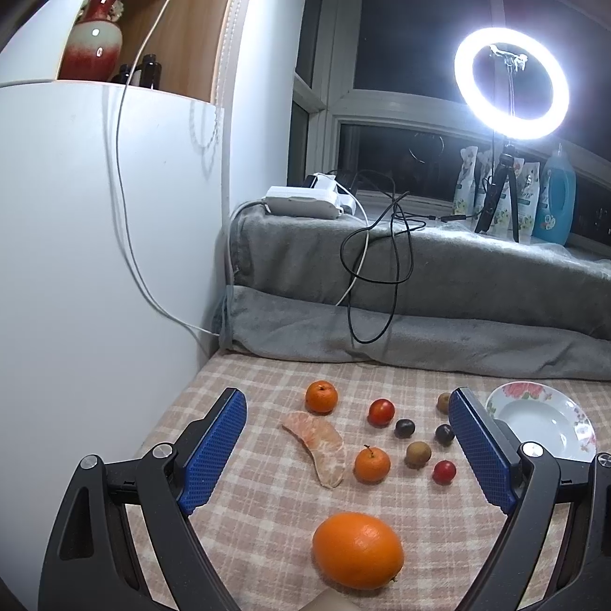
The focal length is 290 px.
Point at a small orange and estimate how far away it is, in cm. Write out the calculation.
Location: (320, 395)
Opposite edges: (305, 397), (337, 397)
Size in pixels = 337 - 305 = 32 px
Physical size ≈ 4.0 cm
Depth = focal length · physical size / size in pixels = 290 · 4.0 / 32 = 36.2 cm
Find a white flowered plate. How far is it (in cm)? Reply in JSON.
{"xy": [536, 412], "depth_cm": 33.5}
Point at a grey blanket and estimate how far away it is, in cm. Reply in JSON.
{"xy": [257, 323], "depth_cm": 44.0}
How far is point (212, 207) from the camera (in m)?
0.398
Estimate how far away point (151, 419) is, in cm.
29.4
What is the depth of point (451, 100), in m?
0.875
